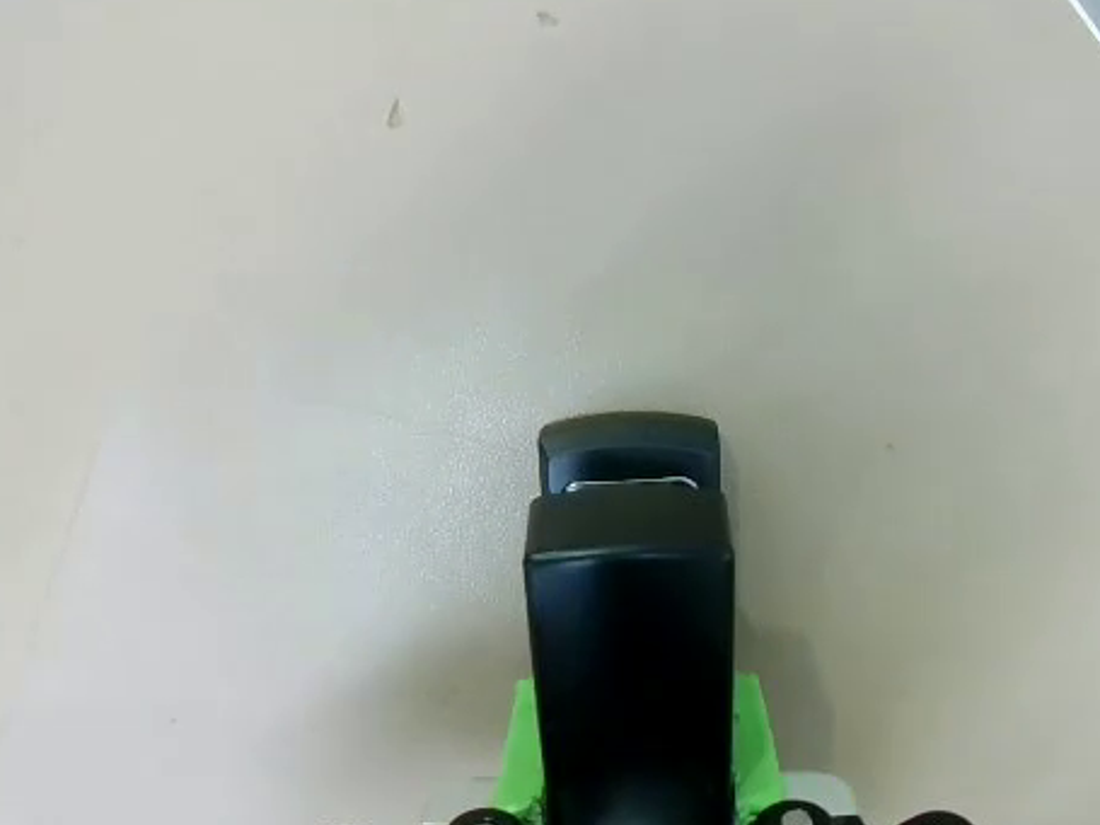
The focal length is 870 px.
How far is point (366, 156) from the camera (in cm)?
15.1
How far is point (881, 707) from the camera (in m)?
0.175
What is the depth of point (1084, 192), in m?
0.156
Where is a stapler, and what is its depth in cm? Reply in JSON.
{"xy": [634, 635], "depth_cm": 10.9}
